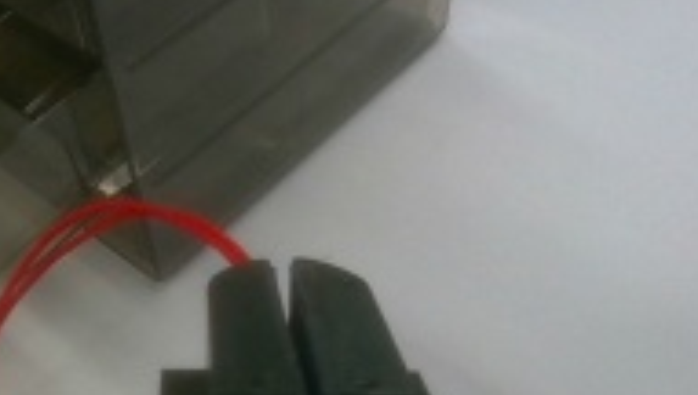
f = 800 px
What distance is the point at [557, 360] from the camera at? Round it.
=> 20 cm
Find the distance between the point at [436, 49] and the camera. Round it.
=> 27 cm
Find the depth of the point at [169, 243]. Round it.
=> 20 cm
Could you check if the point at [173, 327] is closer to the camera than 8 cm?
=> No
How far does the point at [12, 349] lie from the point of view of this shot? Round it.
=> 19 cm
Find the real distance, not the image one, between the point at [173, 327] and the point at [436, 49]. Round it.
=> 13 cm
